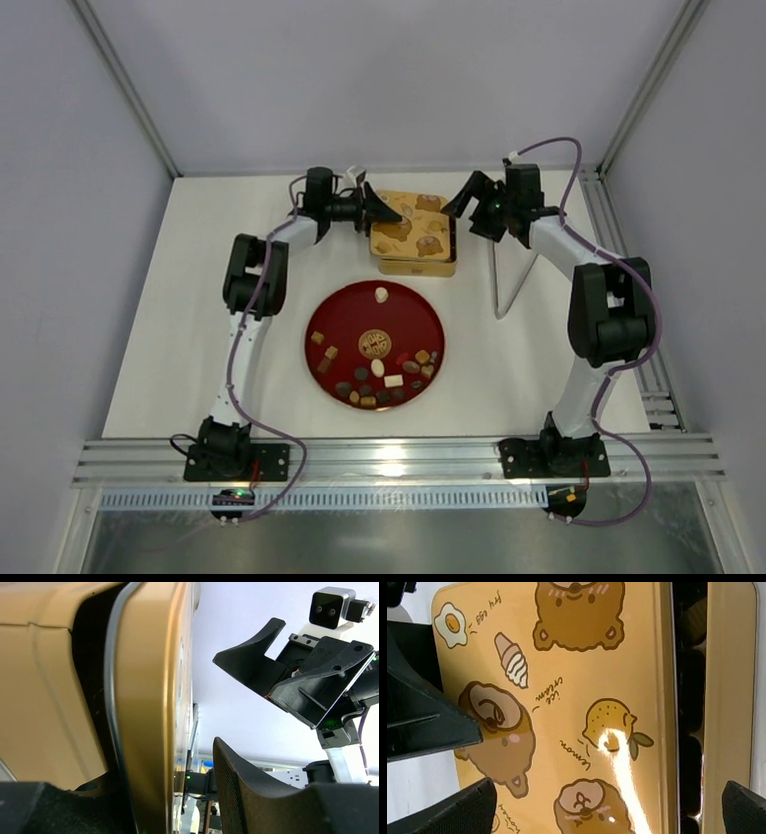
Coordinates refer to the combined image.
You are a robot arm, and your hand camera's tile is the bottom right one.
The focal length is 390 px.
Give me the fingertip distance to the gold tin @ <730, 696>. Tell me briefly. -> The gap between the jaw tips and the gold tin @ <730, 696> is about 0.088 metres.
